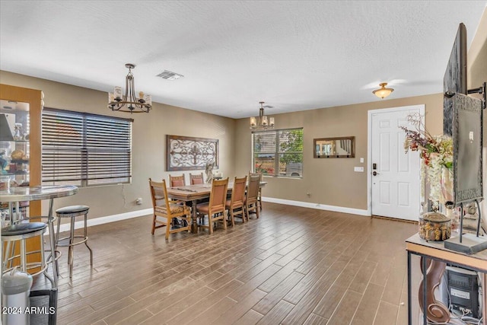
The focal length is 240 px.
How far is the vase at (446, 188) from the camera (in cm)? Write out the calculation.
Edge pixels: (444, 167), (446, 203)
Physical span ≈ 26.1 cm
Span in the image = √((446 − 444)² + (203 − 167)²) = 36 px
Depth = focal length × physical span / span in the image = 240 × 26.1 / 36 = 174.0 cm
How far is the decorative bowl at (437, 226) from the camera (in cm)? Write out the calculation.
Edge pixels: (418, 226), (451, 226)
Physical span ≈ 21.1 cm
Span in the image = 451 − 418 = 33 px
Depth = focal length × physical span / span in the image = 240 × 21.1 / 33 = 153.5 cm
